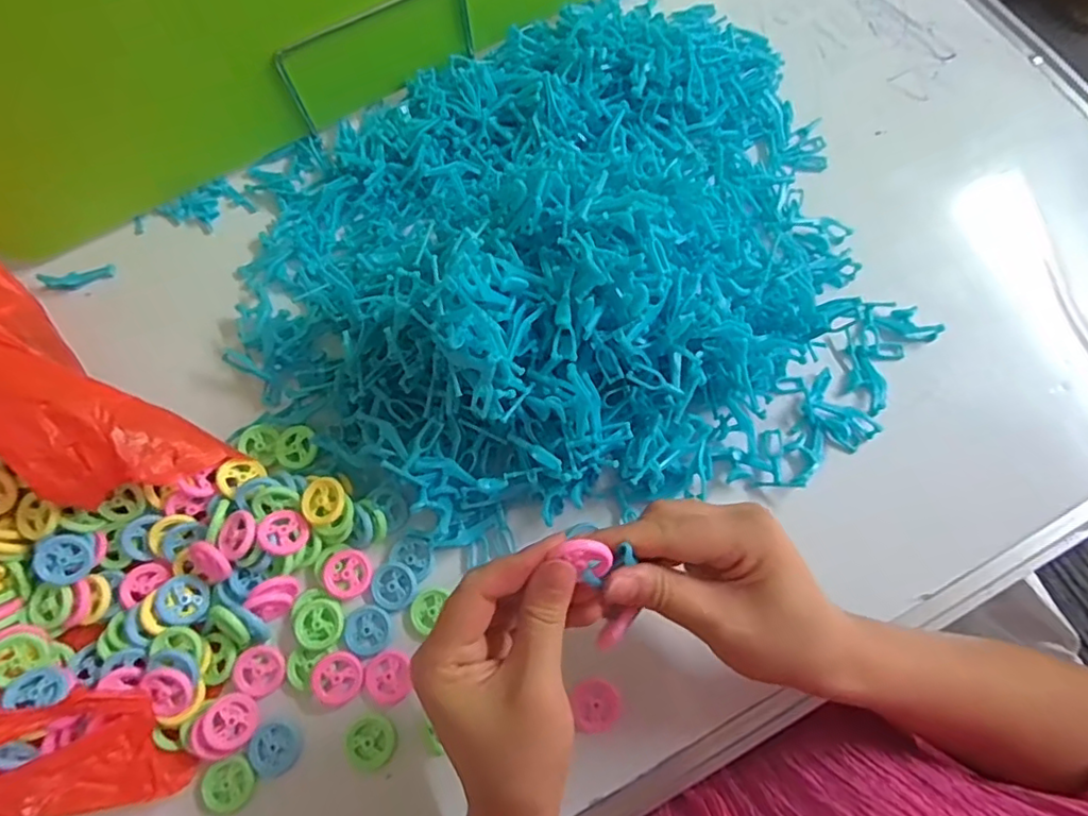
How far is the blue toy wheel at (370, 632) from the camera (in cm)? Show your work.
Edge pixels: (367, 604), (367, 658)
True span ≈ 3.3 cm
Span in pixels = 658 − 604 = 54 px
Focal length ≈ 610 px
Depth = focal length × true span / span in pixels = 610 × 3.3 / 54 = 37.3 cm
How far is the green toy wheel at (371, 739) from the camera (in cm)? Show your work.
Edge pixels: (371, 713), (371, 772)
True span ≈ 3.5 cm
Span in pixels = 772 − 713 = 59 px
Depth = focal length × true span / span in pixels = 610 × 3.5 / 59 = 36.2 cm
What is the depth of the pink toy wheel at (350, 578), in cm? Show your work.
Edge pixels: (347, 548), (347, 601)
True span ≈ 3.4 cm
Span in pixels = 601 − 548 = 53 px
Depth = focal length × true span / span in pixels = 610 × 3.4 / 53 = 39.1 cm
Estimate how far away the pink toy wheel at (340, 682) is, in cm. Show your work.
Edge pixels: (337, 650), (337, 707)
True span ≈ 3.5 cm
Span in pixels = 707 − 650 = 57 px
Depth = focal length × true span / span in pixels = 610 × 3.5 / 57 = 37.5 cm
